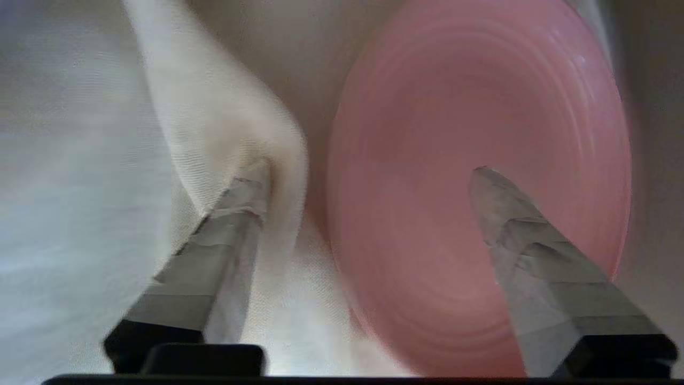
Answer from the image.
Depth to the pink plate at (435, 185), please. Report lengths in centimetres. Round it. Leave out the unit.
17
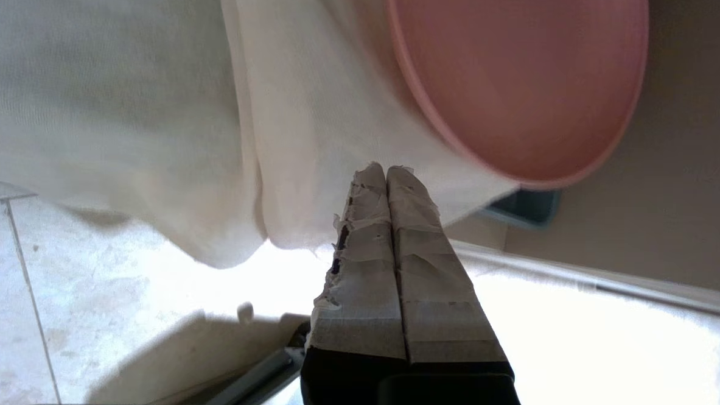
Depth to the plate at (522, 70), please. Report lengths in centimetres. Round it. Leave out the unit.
25
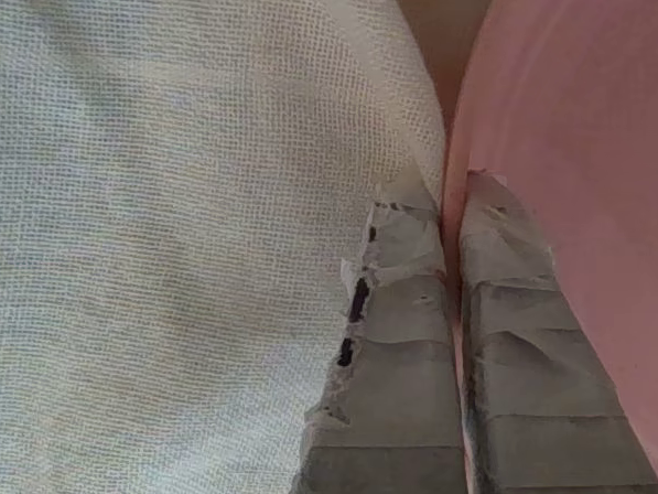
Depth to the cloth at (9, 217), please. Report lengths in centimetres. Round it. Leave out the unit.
12
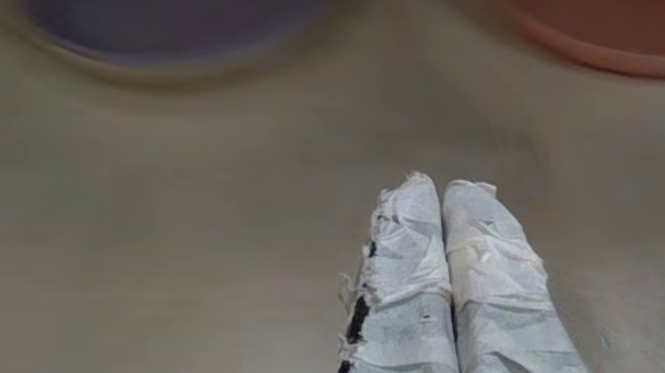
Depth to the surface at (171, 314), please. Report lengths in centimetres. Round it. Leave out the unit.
41
